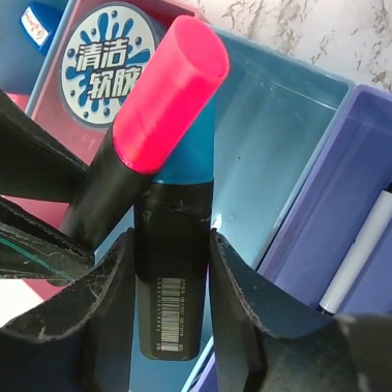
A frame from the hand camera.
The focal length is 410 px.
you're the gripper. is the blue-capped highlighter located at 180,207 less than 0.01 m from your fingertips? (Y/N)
N
